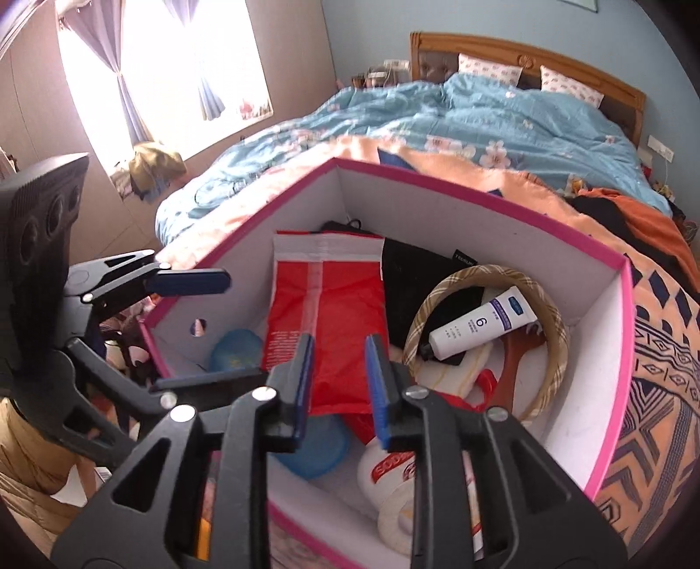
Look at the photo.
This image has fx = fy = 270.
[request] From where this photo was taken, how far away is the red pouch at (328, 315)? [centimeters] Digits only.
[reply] 20.9
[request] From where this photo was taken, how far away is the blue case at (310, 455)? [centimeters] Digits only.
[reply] 16.0
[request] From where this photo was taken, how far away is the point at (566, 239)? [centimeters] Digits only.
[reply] 14.7
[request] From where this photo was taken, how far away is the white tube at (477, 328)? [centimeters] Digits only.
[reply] 18.5
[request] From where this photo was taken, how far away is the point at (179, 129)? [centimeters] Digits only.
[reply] 169.1
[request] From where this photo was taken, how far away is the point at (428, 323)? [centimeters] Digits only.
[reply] 21.4
